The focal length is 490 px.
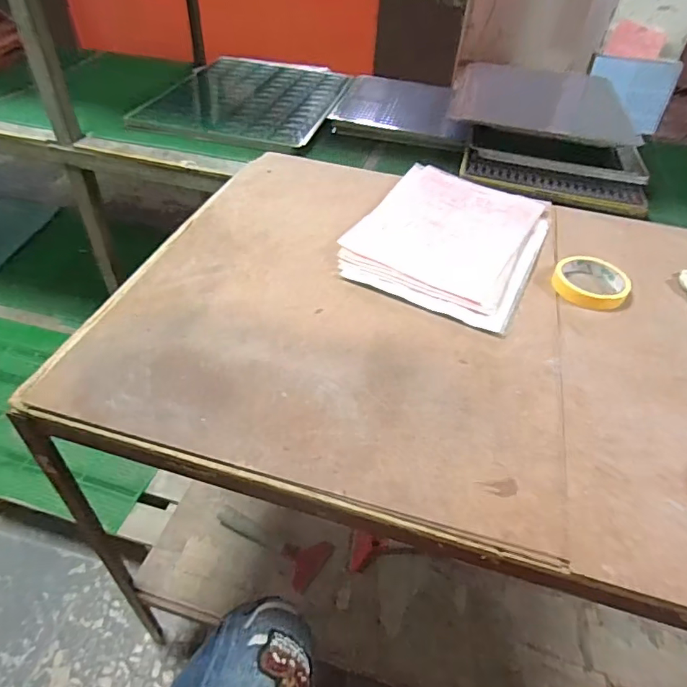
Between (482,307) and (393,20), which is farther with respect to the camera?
(393,20)

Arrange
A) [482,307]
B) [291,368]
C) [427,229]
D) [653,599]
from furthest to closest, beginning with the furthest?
[427,229]
[482,307]
[291,368]
[653,599]

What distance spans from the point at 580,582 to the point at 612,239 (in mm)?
566

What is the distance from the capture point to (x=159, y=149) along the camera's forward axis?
102.0cm

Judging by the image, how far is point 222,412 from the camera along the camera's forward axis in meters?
0.490

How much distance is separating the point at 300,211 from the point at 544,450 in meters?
0.490

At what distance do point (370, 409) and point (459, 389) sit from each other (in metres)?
0.105

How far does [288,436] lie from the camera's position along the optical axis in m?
0.477

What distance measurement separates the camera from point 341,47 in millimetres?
2106

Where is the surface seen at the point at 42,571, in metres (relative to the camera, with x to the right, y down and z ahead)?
(-0.673, 0.511, 1.102)

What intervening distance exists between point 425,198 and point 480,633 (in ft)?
2.398

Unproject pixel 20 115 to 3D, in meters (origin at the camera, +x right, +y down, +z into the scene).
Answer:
(-0.911, -0.645, 1.390)

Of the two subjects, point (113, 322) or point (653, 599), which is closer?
point (653, 599)

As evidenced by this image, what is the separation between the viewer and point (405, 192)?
803 mm

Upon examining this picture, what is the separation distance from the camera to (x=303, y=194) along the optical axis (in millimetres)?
794

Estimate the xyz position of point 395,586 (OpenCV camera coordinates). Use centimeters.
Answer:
(9.4, 43.7, 88.4)

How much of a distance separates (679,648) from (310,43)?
232.7 centimetres

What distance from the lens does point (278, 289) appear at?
2.080 feet

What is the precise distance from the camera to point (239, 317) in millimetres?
594

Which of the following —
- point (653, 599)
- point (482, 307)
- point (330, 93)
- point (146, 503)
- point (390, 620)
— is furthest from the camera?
point (330, 93)

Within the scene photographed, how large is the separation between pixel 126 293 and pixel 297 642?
1.557 feet

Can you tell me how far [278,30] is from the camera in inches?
82.22

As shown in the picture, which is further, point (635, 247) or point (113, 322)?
point (635, 247)
